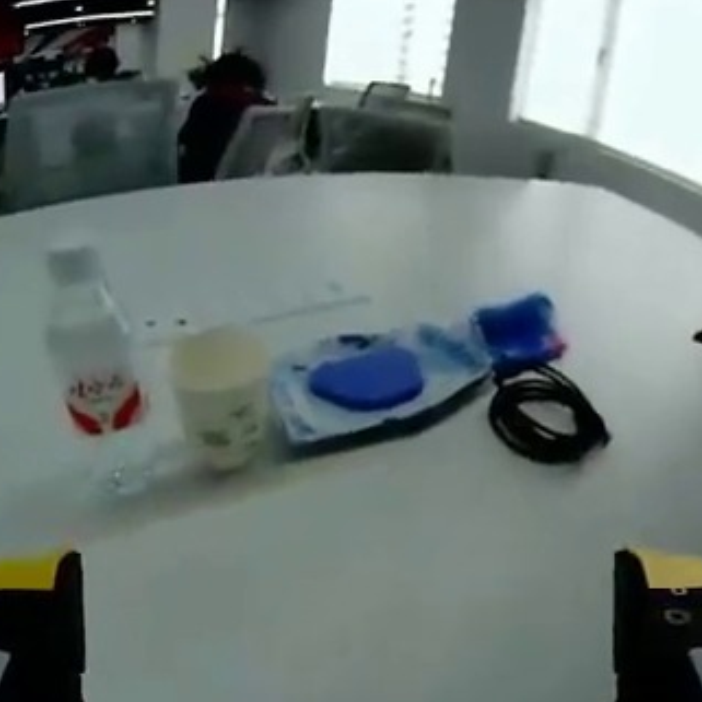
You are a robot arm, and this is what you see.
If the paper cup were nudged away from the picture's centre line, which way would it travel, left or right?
left
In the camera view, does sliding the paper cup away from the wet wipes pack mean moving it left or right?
left
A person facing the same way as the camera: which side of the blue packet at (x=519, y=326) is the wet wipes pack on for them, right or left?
left
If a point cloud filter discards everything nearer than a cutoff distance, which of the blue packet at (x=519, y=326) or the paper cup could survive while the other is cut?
the blue packet
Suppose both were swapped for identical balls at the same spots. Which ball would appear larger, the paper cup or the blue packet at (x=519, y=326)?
the paper cup
